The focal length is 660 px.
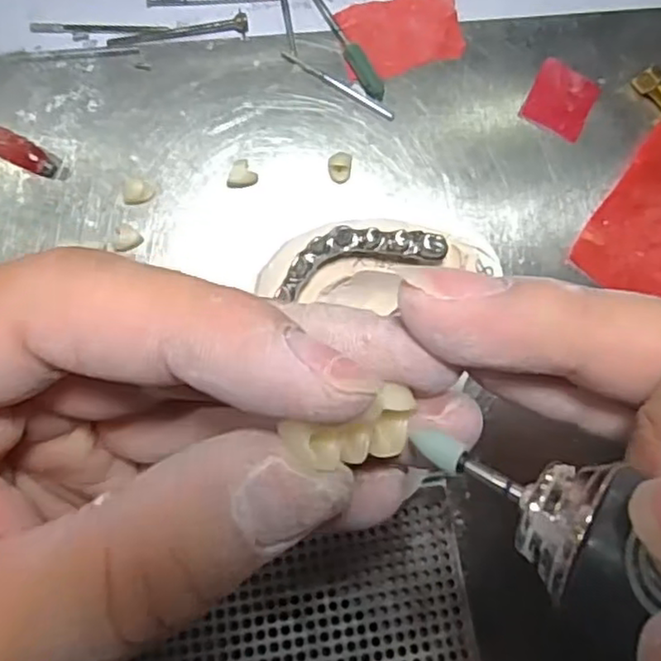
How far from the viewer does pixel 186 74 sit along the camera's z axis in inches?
8.35

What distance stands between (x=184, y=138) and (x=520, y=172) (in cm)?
11.5

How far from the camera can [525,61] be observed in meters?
0.220

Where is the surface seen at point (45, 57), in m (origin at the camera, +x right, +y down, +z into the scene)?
(-0.093, -0.089, 0.208)

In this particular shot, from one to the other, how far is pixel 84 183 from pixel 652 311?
17.5 centimetres

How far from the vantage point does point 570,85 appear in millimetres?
220

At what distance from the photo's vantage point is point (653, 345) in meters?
0.096

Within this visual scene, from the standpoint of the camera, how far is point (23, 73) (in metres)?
0.207

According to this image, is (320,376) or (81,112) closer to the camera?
(320,376)

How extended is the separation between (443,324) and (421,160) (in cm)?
13.7

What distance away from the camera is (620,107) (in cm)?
22.2

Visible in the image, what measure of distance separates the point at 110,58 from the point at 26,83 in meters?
0.028

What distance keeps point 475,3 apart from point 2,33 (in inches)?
6.33

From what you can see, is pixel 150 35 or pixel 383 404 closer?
pixel 383 404

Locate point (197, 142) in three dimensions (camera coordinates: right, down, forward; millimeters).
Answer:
(-44, -62, 213)

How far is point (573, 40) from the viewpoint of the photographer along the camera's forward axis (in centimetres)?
22.3

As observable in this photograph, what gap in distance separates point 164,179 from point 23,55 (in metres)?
0.061

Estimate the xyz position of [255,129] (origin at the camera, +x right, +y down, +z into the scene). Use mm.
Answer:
(-25, -68, 215)

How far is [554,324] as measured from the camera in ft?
0.315

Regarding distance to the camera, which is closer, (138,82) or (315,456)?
(315,456)

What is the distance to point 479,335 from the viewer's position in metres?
0.096
